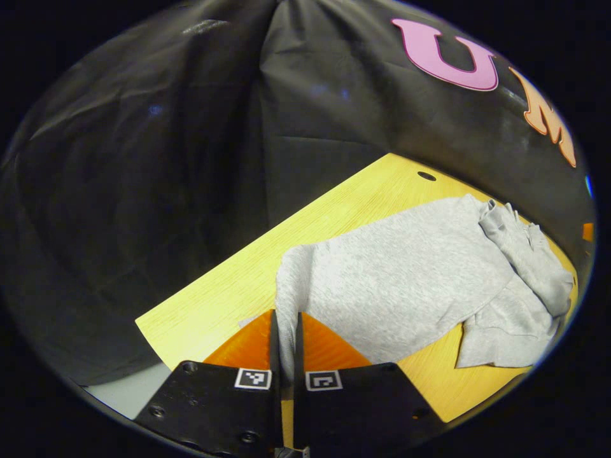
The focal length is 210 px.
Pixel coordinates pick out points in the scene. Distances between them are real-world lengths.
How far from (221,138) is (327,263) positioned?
1.403 feet

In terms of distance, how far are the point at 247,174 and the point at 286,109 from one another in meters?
0.263

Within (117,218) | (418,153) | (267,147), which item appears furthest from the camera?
(267,147)

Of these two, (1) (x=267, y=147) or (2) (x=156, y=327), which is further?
(1) (x=267, y=147)

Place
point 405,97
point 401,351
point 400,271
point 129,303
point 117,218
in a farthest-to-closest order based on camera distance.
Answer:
1. point 405,97
2. point 129,303
3. point 117,218
4. point 400,271
5. point 401,351

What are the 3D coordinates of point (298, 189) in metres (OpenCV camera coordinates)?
(-0.024, -0.157, 0.693)

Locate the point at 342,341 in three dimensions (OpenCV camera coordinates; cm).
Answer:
(2.2, 7.1, 9.7)

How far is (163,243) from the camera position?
0.366 m

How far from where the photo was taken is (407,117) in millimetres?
450

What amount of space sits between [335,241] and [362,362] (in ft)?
0.495

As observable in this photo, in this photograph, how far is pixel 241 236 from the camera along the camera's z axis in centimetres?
66.6

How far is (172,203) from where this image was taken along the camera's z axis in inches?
14.04

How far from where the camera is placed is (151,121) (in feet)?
0.747

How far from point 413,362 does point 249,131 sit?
25.86 inches

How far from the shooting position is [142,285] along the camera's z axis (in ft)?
1.097

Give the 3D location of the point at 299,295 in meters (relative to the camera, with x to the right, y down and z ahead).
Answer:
(-0.004, 0.059, 0.152)

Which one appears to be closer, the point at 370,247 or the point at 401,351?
the point at 401,351

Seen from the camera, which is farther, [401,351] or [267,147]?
[267,147]

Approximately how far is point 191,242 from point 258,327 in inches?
16.79

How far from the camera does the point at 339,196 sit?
0.312 metres

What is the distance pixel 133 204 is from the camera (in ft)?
0.889

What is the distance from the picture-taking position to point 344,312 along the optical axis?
149 mm

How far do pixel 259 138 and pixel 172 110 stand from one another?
340mm
